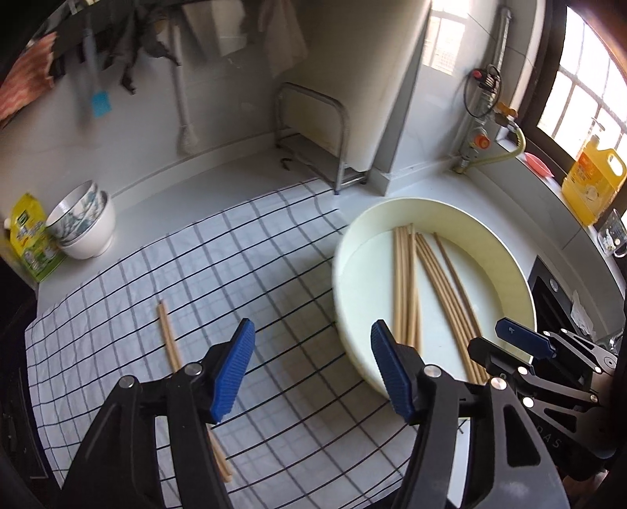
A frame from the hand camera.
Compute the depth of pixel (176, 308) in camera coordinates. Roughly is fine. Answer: 278 millimeters.
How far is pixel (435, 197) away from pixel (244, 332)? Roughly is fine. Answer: 488 millimeters.
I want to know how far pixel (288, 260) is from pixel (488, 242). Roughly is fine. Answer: 309 millimeters.
